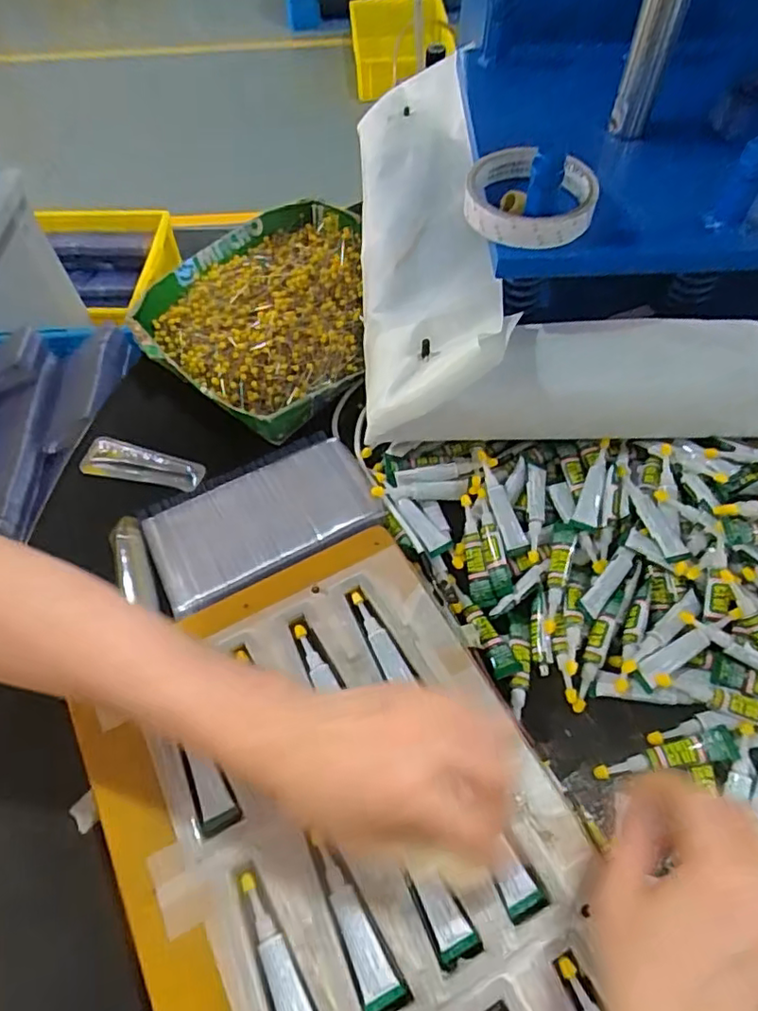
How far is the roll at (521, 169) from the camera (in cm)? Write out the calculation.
Edge pixels: (463, 197), (599, 196)
Real size: about 9.5 cm
Size in the image = sqrt((599 - 463)^2 + (197 - 196)^2) = 136 px
Focal length: about 610 px
Distance = focal length * real size / size in the image = 610 * 9.5 / 136 = 42.6 cm
